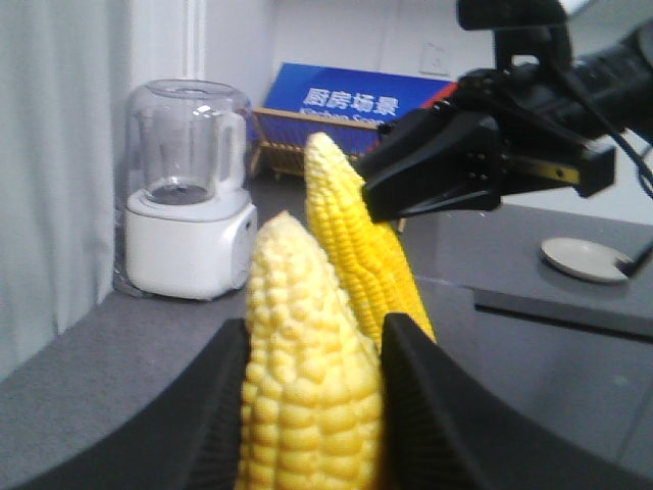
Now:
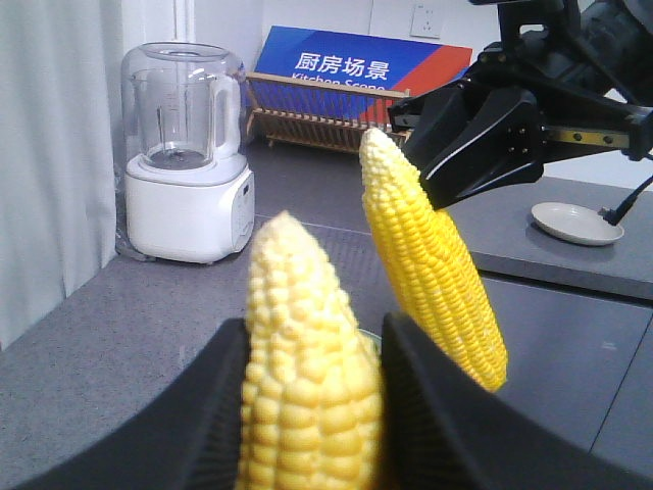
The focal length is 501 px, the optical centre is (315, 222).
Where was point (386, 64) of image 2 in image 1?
[395, 100]
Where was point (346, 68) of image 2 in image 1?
[354, 104]
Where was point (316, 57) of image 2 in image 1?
[324, 93]
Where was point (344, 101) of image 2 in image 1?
[351, 136]
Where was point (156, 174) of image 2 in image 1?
[157, 209]
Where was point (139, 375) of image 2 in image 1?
hidden
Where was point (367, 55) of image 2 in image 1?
[376, 91]
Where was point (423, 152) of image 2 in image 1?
moved
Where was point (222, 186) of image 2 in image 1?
[224, 221]
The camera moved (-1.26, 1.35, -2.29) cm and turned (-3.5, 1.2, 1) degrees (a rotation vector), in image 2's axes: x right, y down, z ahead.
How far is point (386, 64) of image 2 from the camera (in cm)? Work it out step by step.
Match in image 1: (395, 100)
Lens distortion: small
Corrected for the turn = (395, 100) rotated by (3.5, -1.2, -1) degrees = (383, 66)
Parallax in x = 383 - 386 = -3 px, too small to triangulate
Depth by eye ≈ 140.7 cm
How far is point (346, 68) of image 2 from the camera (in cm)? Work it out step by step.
Match in image 1: (354, 104)
Lens distortion: small
Corrected for the turn = (354, 104) rotated by (3.5, -1.2, -1) degrees = (342, 71)
Parallax in x = 342 - 346 = -4 px, too small to triangulate
Depth by eye ≈ 142.3 cm
